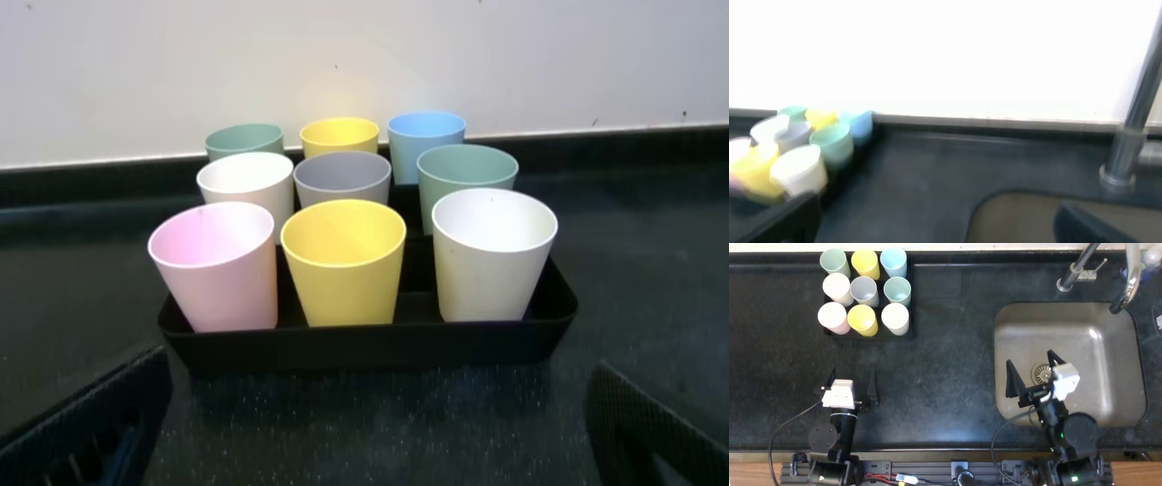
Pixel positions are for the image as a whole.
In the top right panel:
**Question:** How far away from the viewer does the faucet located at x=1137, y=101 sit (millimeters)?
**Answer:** 339 millimeters

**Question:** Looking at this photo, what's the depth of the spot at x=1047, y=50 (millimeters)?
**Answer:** 425 millimeters

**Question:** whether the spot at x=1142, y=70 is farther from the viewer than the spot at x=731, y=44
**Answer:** no

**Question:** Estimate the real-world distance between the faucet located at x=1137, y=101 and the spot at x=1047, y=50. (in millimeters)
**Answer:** 155 millimeters

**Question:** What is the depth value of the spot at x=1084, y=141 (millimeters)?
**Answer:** 472 millimeters

